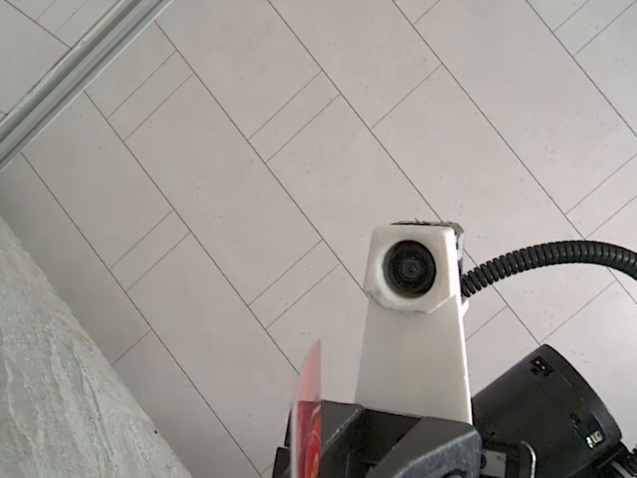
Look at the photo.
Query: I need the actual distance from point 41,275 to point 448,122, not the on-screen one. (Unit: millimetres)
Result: 548 mm
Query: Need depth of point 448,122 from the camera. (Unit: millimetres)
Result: 747 mm
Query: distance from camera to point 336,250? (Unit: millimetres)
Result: 752 mm
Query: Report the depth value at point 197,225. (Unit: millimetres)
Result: 768 mm
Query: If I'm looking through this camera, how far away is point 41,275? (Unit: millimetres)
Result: 707 mm
